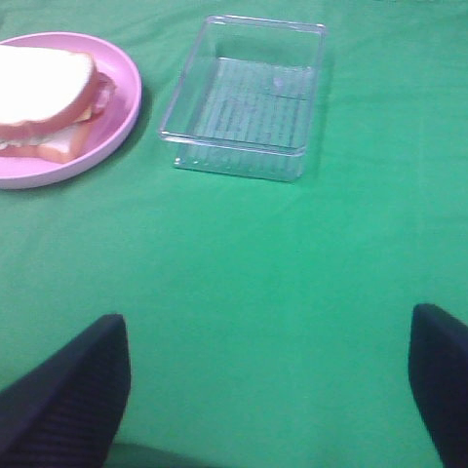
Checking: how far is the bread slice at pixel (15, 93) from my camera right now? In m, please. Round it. 0.44 m
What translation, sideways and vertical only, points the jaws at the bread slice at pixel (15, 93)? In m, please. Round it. 0.21 m left; 0.02 m up
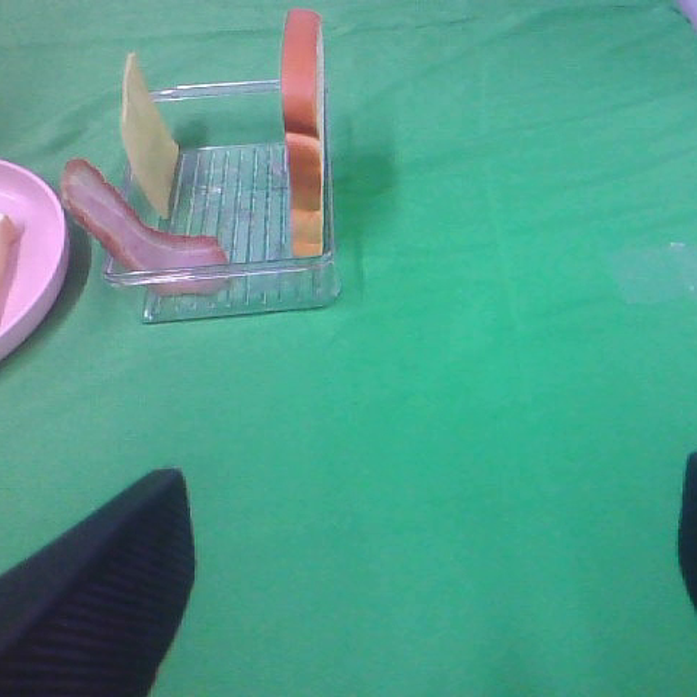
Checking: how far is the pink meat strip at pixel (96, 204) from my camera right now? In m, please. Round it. 0.42 m
